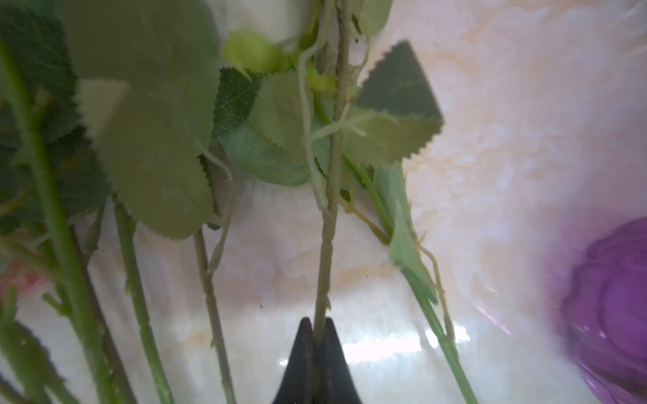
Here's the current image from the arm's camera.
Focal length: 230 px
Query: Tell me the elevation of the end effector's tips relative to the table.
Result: 3.2 centimetres
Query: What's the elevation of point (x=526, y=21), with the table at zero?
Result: 0.0 centimetres
